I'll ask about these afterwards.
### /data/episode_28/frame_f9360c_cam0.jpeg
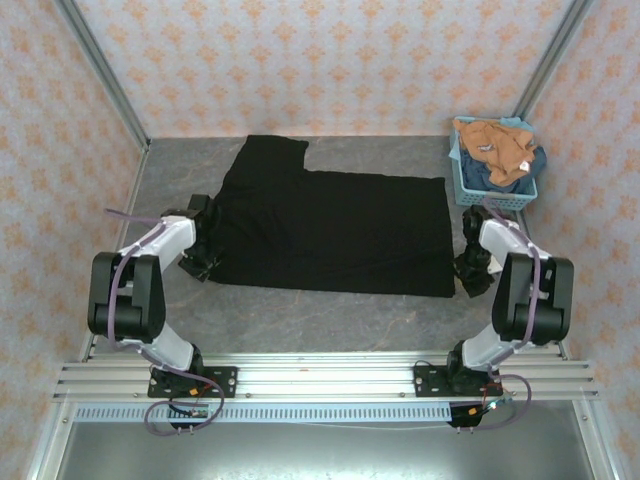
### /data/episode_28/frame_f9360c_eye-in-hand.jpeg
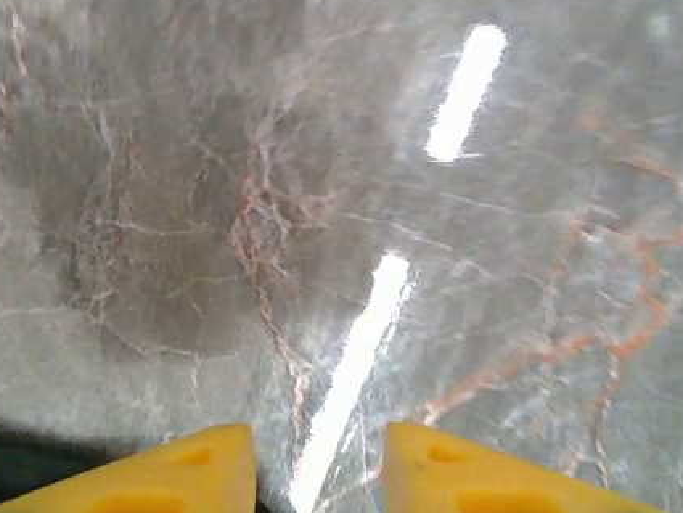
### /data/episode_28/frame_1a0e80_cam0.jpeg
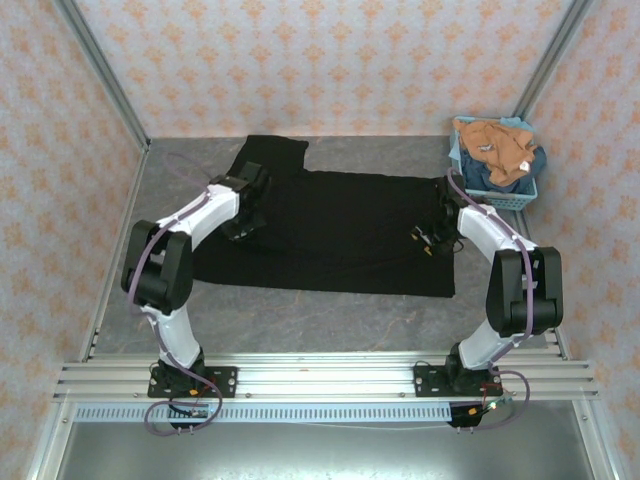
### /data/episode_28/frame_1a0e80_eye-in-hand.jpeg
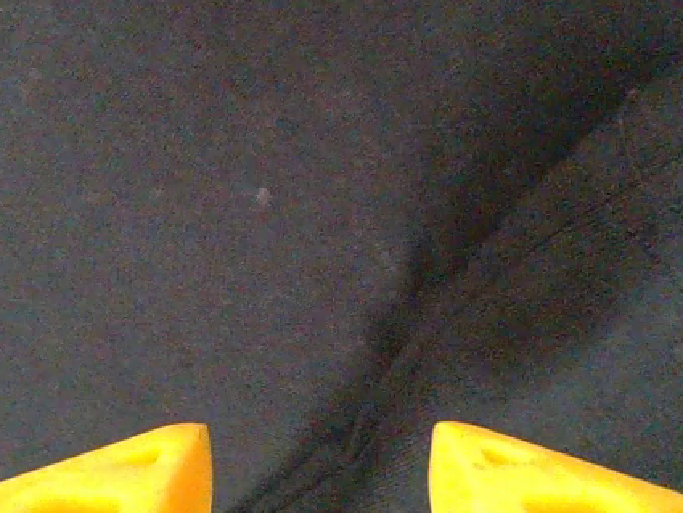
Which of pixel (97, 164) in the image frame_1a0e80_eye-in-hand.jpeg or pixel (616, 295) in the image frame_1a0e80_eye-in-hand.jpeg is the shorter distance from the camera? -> Pixel (616, 295) in the image frame_1a0e80_eye-in-hand.jpeg.
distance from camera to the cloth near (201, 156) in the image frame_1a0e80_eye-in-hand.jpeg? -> 13.7 cm.
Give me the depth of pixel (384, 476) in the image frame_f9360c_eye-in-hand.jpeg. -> 10.0 cm.
